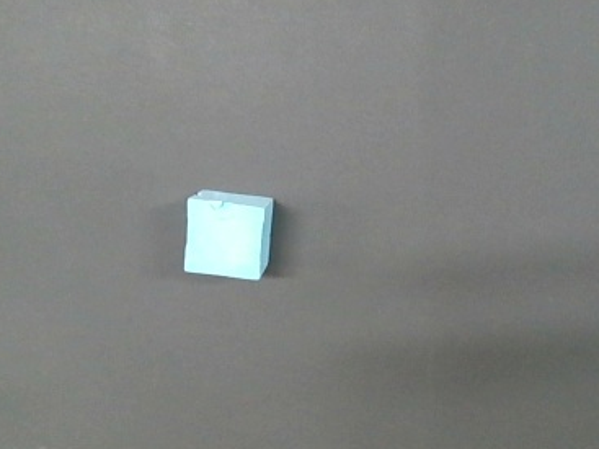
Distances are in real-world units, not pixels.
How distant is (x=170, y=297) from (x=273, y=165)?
6.01 inches

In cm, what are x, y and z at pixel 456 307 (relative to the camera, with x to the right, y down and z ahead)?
(14.2, 7.5, 55.9)

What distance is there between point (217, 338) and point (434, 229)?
0.22 meters

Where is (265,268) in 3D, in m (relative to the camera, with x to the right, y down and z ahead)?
(-0.028, 0.037, 0.526)

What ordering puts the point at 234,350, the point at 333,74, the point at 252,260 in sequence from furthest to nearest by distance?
the point at 234,350 > the point at 333,74 > the point at 252,260

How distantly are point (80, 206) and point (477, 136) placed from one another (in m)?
0.35

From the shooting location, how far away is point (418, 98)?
533 millimetres

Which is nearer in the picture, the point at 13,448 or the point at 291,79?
the point at 291,79

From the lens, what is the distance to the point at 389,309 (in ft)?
1.85

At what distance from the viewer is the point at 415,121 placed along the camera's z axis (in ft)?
1.76

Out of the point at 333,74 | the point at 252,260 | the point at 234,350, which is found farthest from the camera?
the point at 234,350

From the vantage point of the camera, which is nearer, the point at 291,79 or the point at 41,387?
the point at 291,79

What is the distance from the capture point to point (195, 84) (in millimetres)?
546

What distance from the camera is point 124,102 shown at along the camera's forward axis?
1.812 feet

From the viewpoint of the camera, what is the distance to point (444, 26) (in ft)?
1.71

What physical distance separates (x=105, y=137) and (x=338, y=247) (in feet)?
0.72

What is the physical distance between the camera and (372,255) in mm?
558

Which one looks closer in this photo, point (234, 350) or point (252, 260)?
point (252, 260)

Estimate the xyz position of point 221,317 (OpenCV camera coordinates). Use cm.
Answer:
(-7.1, 8.5, 57.9)

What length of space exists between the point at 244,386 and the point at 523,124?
1.120 ft

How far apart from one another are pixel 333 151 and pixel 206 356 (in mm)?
222

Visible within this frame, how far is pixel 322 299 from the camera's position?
1.865ft

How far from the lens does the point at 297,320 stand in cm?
57.4
